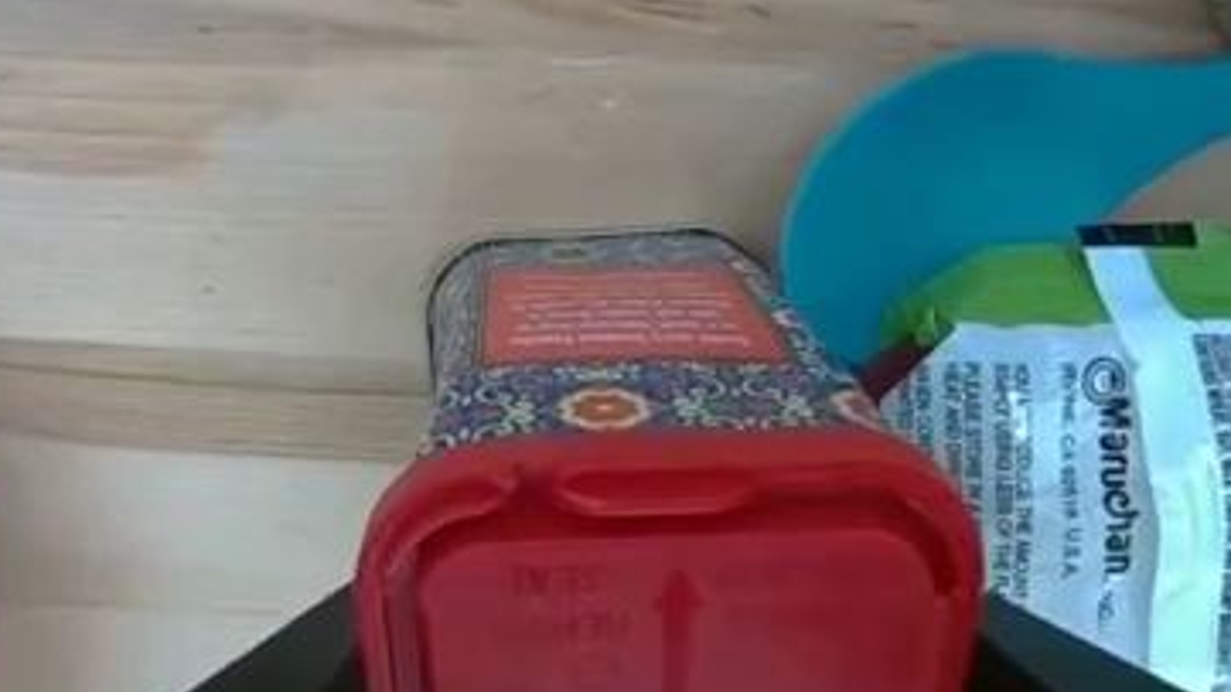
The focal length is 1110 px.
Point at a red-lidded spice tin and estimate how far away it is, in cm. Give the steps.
Position in the image: (639, 625)
Edges: (359, 630), (973, 630)
Apparent size = 973 - 359 = 614 px
True size: about 4.5 cm
Depth = focal length * true size / apparent size = 1110 * 4.5 / 614 = 8.1 cm
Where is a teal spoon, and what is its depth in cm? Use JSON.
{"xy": [959, 165], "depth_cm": 14.1}
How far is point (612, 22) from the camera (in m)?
0.142
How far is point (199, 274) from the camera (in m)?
0.154
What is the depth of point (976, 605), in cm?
8.1
